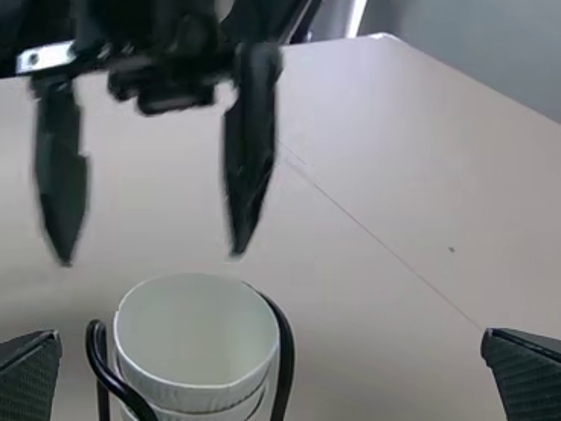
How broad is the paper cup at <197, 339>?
6.8 centimeters
